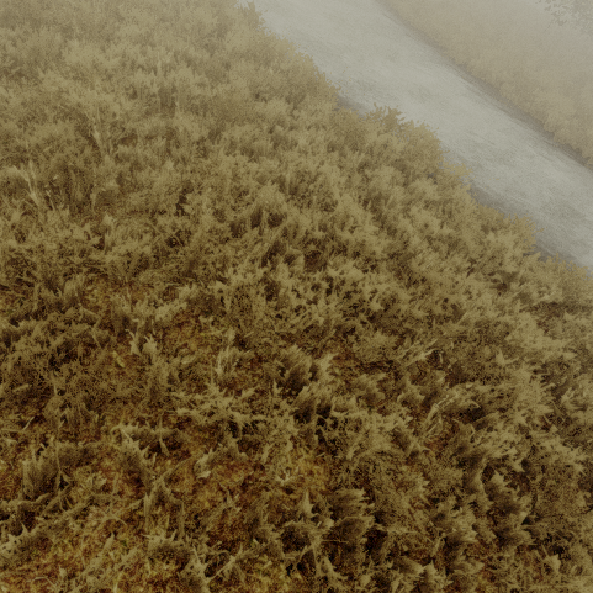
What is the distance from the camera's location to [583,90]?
14751mm

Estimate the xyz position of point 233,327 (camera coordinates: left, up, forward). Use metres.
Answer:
(0.55, -0.26, 3.50)

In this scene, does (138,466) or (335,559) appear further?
(335,559)

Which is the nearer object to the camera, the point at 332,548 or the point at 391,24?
the point at 332,548

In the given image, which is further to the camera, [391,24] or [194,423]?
[391,24]

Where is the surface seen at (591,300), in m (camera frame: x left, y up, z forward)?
(-4.11, -0.03, 5.57)

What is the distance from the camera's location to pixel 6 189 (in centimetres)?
375

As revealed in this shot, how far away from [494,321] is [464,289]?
0.47m

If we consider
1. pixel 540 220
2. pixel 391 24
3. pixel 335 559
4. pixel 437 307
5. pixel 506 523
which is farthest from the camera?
pixel 391 24

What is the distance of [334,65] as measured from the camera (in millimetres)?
9105

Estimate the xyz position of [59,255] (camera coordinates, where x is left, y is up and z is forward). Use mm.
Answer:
(1984, 352, 3270)

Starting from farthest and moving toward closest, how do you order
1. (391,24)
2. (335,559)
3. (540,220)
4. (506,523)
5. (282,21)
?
1. (391,24)
2. (282,21)
3. (540,220)
4. (506,523)
5. (335,559)

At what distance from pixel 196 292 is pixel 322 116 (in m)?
4.04

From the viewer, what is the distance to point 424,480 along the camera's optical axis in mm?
3483

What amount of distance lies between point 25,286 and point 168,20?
652cm

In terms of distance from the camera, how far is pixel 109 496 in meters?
2.47

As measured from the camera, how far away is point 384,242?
436cm

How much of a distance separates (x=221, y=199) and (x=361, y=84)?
21.5 feet

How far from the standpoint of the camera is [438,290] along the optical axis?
13.5 ft

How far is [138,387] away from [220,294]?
37.9 inches

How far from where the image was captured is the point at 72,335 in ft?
9.73

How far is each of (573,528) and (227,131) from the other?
5409 mm

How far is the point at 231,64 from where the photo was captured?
6704 mm
